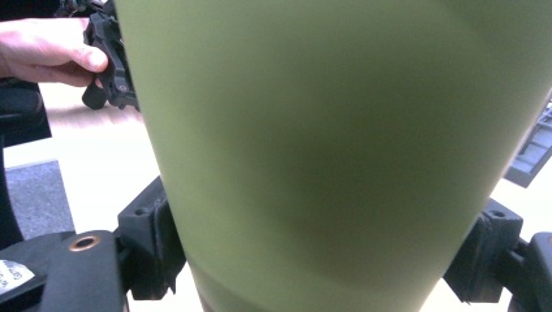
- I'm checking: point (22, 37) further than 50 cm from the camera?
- nope
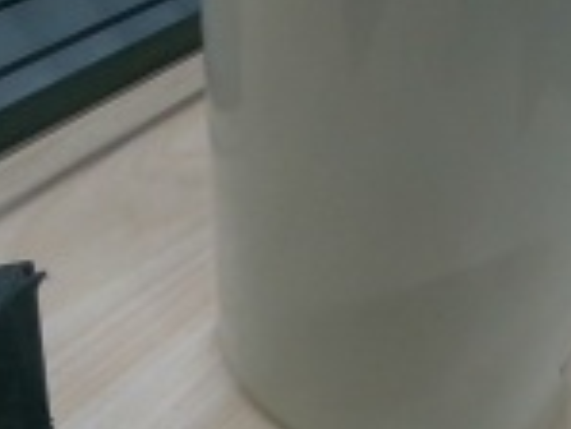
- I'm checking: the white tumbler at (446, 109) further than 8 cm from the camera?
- yep
